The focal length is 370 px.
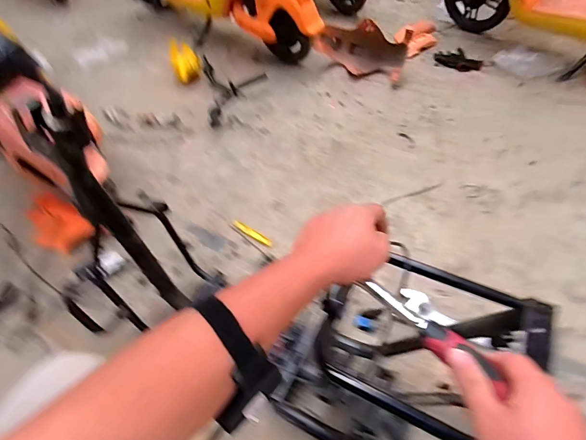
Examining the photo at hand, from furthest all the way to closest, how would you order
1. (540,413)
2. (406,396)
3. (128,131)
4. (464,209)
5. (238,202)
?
(128,131)
(238,202)
(464,209)
(406,396)
(540,413)

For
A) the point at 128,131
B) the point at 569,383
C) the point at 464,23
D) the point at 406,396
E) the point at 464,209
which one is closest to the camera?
the point at 406,396

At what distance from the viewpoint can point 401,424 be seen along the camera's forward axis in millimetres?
696

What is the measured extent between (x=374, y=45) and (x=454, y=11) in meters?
0.652

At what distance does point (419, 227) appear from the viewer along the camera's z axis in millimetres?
1126

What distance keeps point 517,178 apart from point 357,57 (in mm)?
1050

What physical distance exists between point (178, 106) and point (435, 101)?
3.793 feet

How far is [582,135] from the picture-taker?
4.631 ft

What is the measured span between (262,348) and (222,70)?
169.3 cm

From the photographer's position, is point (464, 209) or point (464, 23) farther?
point (464, 23)

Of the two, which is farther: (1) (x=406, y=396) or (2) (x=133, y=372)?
(1) (x=406, y=396)

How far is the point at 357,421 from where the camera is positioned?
0.723m

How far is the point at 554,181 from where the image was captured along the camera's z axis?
1228 mm

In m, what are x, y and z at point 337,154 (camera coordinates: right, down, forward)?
(0.159, -0.238, 1.330)

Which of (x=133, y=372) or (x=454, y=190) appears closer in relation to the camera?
(x=133, y=372)

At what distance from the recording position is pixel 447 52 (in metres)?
1.868

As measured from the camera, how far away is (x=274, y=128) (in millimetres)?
1519

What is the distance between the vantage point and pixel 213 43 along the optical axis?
2.026m

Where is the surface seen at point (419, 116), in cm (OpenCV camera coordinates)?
(52.9, -43.4, 153.9)

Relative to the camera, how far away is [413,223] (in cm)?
113.7

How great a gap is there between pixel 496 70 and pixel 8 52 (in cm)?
188.3

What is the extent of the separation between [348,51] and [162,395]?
192.7 cm

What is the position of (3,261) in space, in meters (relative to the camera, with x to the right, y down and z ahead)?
(-0.947, 0.136, 1.200)
